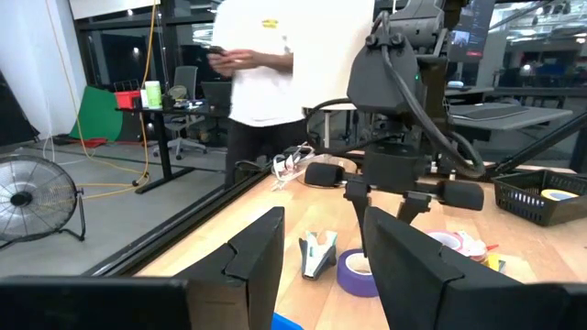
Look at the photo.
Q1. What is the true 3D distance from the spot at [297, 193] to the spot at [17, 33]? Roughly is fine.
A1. ~182 in

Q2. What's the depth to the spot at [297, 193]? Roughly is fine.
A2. The depth is 25 in.

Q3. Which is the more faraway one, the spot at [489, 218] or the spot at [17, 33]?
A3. The spot at [17, 33], it's more distant.

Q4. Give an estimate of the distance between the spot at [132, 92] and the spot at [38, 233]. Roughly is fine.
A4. The distance is about 48 in.

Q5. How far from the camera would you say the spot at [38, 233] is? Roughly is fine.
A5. About 74 in.

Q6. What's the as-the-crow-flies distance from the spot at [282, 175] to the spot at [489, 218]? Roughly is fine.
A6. It's about 16 in.

